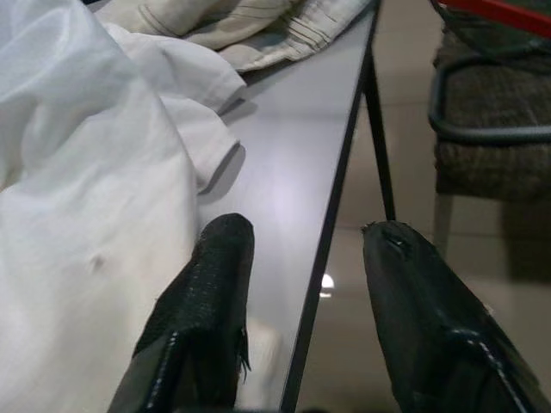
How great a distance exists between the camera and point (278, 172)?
22.7cm

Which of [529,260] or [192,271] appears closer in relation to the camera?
[192,271]

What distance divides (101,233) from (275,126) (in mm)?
143

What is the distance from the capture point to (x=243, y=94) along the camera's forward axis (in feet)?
0.949

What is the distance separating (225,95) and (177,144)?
9.2 centimetres

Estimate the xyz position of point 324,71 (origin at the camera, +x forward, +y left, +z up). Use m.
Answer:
(0.277, -0.037, 0.106)

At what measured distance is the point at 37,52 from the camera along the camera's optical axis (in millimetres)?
187

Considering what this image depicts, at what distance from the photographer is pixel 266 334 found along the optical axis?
163 millimetres

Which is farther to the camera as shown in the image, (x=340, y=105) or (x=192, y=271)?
(x=340, y=105)

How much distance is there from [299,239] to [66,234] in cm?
11.4

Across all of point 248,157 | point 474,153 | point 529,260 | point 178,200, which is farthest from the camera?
point 529,260

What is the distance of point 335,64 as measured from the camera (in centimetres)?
27.8

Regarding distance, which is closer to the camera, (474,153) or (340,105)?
(340,105)

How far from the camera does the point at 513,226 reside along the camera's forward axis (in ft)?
2.857

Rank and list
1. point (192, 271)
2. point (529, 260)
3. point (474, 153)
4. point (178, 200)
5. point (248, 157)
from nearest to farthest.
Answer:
point (192, 271) → point (178, 200) → point (248, 157) → point (474, 153) → point (529, 260)

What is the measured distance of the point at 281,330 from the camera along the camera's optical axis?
6.42 inches

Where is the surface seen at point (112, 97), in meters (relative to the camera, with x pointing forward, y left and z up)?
(0.185, 0.088, 0.057)

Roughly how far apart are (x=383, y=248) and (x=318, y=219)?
0.372 ft

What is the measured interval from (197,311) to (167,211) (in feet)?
0.371

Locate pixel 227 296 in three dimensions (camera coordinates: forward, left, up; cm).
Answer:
(6.5, 0.9, -1.7)

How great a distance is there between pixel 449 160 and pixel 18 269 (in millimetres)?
563

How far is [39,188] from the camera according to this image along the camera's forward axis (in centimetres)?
17.5

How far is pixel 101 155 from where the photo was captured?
18.0 centimetres
